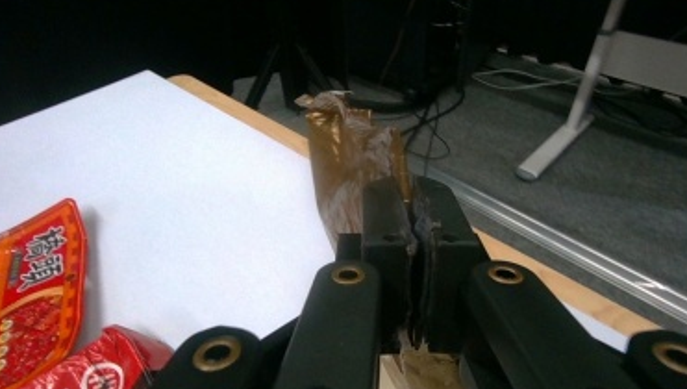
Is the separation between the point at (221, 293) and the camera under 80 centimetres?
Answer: Yes.
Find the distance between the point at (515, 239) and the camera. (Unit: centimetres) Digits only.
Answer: 116.0
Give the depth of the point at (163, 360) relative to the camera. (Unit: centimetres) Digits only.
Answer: 27.6
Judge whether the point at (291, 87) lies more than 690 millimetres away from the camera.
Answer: Yes.
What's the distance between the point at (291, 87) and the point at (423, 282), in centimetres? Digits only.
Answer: 165.7
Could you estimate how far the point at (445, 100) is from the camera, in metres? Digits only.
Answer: 1.757
